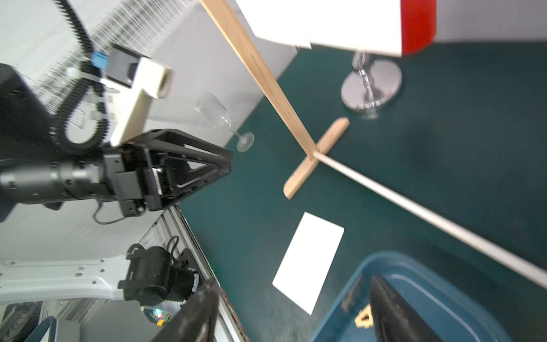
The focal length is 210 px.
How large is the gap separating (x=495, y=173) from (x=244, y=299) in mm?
478

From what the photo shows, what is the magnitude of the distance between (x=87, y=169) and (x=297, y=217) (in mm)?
341

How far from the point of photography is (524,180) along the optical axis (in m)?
0.274

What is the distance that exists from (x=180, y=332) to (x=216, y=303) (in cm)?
1.9

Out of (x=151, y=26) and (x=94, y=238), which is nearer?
(x=151, y=26)

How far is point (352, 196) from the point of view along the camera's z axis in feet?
1.345

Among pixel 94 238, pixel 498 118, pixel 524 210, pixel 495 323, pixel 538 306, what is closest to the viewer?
pixel 495 323

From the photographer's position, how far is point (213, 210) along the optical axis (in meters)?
0.623

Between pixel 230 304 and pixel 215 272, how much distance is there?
86 mm

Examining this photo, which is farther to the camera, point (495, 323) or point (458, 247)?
point (458, 247)

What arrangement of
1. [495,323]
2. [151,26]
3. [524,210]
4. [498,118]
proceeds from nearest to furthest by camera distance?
[495,323] → [524,210] → [498,118] → [151,26]

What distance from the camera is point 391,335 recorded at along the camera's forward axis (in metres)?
0.079

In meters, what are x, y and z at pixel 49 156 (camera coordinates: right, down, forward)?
(-0.235, -0.014, 0.248)

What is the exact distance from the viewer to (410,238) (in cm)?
32.0

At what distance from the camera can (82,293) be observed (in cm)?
39.8

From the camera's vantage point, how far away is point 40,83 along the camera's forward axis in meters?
0.501

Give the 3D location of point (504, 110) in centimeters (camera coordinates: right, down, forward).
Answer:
(39.8, -9.7, 33.2)

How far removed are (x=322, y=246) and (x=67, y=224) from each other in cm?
69.1

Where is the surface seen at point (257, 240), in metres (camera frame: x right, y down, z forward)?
(-0.034, 0.145, 0.487)

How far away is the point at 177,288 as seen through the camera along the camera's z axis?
0.467m

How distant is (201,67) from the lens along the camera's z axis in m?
0.659

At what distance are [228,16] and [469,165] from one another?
0.420 m
